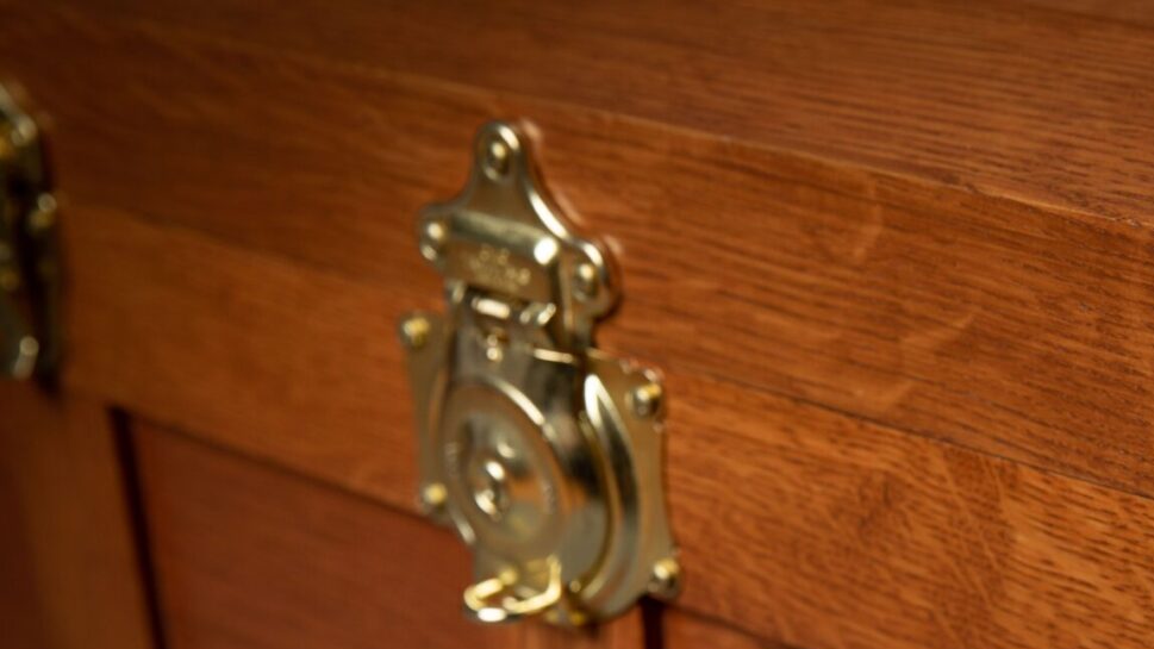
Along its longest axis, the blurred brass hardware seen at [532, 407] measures 11.1 centimetres.
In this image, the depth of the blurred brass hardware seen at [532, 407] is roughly 73.1 centimetres.
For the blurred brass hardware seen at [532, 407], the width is 5.5 centimetres.
